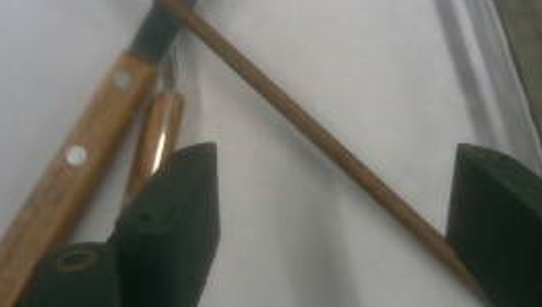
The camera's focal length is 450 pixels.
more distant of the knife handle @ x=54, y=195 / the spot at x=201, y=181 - the knife handle @ x=54, y=195
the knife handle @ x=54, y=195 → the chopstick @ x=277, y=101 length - 3.1 in
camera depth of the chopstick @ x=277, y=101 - 6.3 in
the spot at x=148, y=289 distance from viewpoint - 2.7 in
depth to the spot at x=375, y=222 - 6.2 in
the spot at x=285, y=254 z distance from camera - 6.0 in
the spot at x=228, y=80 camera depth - 6.4 in
